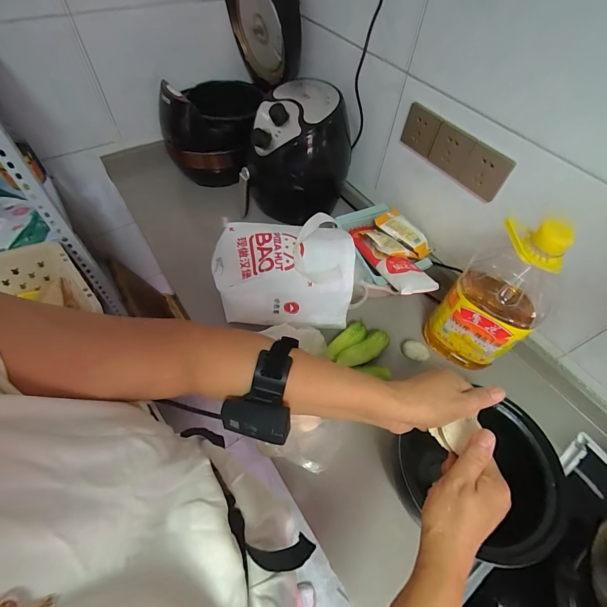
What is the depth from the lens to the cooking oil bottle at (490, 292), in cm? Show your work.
Edges: (561, 219), (452, 361)
True span across the view: about 34.3 cm
Span in pixels = sqrt((561 - 452)^2 + (361 - 219)^2) = 179 px
Focal length: about 320 px
Distance from the camera = focal length * true span / span in pixels = 320 * 34.3 / 179 = 61.3 cm
